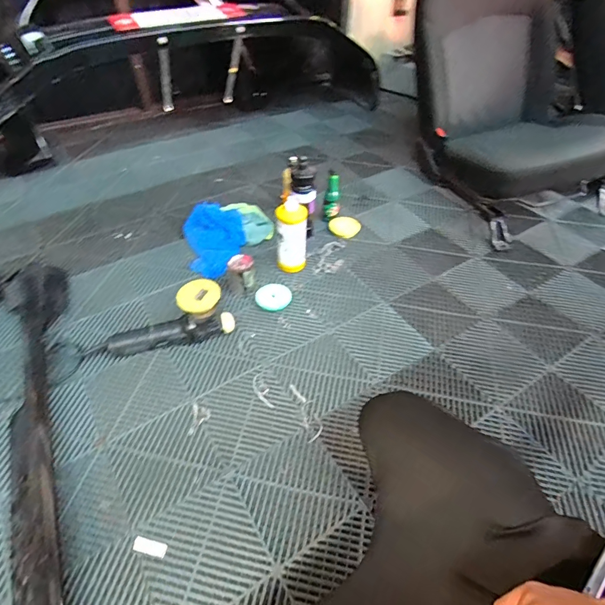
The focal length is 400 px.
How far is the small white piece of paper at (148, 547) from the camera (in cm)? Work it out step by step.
Opposite edges: (133, 542), (166, 552)
Physical size ≈ 6.2 cm
Size in the image = √((166 − 133)² + (552 − 542)²) = 34 px
Depth = focal length × physical size ÷ size in the image = 400 × 6.2 ÷ 34 = 72.9 cm
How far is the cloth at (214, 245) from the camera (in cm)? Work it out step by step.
Opposite edges: (213, 202), (213, 279)
Physical size ≈ 24.7 cm
Size in the image = 279 − 202 = 77 px
Depth = focal length × physical size ÷ size in the image = 400 × 24.7 ÷ 77 = 128.3 cm
